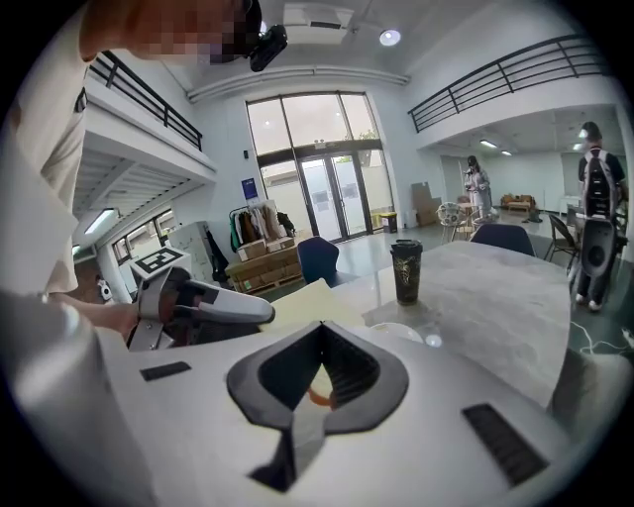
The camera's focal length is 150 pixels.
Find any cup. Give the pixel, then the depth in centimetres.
(x=404, y=269), 37cm
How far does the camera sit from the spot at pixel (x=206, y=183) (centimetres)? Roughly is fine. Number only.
268
